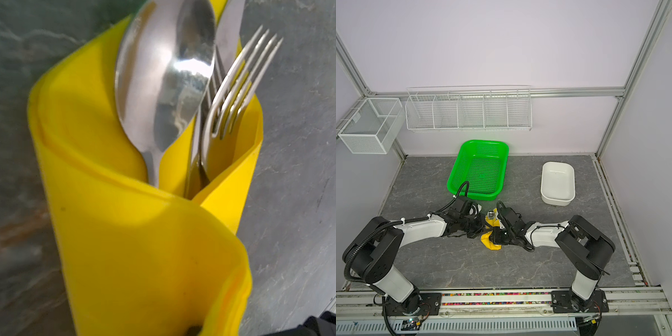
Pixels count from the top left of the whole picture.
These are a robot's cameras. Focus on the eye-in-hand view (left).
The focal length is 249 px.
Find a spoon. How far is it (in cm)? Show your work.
Location: (167, 69)
Edge pixels: (117, 56), (203, 97)
Size in pixels = sqrt((203 - 117)^2 + (97 - 56)^2) = 95 px
Actual size ≈ 3.1 cm
Distance = focal length * actual size / size in pixels = 249 * 3.1 / 95 = 8.1 cm
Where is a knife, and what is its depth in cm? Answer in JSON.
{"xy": [232, 23], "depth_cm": 9.9}
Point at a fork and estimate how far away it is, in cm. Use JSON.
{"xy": [239, 81], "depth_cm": 11.2}
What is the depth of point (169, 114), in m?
0.08
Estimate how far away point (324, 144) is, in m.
0.22
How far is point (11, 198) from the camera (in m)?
0.07
